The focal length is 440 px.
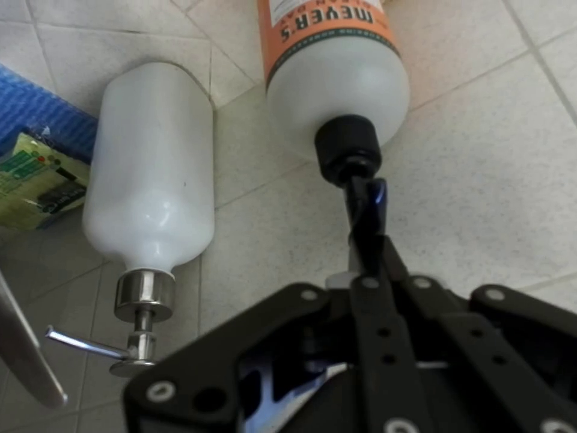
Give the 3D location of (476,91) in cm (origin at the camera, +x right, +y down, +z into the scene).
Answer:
(9.3, -6.2, 21.9)

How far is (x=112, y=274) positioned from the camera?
342mm

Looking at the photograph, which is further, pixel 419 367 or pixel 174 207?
pixel 174 207

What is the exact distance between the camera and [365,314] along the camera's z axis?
0.347 feet

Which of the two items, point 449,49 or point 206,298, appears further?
point 206,298

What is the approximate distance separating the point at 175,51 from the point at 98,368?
224mm

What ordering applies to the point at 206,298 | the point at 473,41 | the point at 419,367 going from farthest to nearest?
the point at 206,298 > the point at 473,41 > the point at 419,367

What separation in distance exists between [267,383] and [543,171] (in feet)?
0.490

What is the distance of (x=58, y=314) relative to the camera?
36.3 cm

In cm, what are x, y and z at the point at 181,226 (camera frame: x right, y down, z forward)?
(-6.2, 0.6, 25.3)

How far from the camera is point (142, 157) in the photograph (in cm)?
25.5

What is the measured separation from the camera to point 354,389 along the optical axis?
85 millimetres

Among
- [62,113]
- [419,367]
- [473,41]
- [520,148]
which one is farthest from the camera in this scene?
[62,113]

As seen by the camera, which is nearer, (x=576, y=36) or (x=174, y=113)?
(x=576, y=36)

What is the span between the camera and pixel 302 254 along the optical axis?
24.3 cm

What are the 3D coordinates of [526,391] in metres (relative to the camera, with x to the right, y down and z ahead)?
(0.042, 0.031, 0.077)

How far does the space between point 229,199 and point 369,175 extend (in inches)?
5.32

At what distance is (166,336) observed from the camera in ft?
0.912

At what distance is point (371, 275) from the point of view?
0.433ft

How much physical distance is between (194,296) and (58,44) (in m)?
0.186

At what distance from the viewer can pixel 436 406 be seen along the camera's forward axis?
83 millimetres

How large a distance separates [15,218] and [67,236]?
4.5 cm

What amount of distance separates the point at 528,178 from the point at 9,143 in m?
0.360
